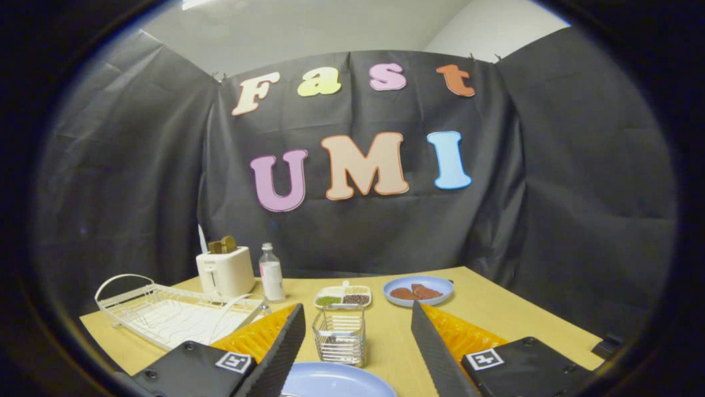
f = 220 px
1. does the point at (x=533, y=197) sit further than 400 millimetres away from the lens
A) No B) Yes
B
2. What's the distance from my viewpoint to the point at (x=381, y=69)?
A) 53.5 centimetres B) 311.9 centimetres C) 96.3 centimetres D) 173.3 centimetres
C
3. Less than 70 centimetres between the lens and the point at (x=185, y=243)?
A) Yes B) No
B
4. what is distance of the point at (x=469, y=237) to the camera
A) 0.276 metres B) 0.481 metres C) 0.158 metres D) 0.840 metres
D
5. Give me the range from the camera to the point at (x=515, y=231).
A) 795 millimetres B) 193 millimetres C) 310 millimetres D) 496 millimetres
A
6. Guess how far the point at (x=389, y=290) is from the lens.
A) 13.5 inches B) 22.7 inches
B
